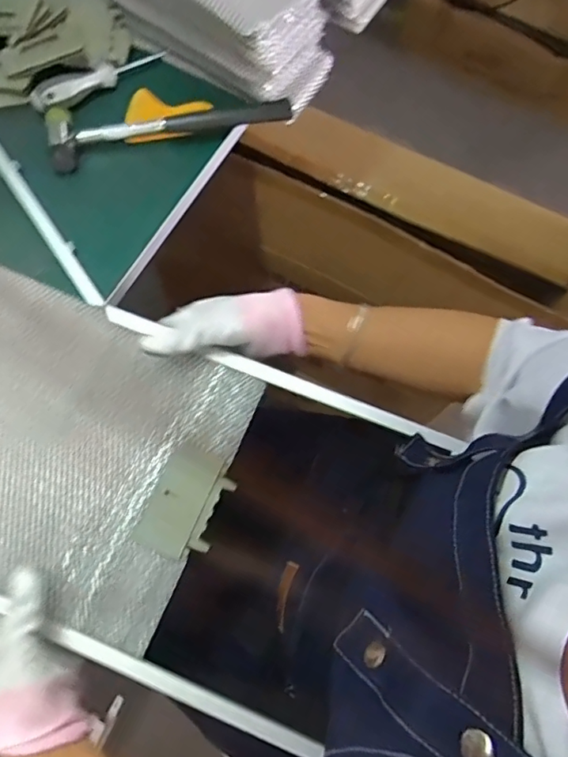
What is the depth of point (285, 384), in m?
0.46
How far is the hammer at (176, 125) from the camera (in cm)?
56.3
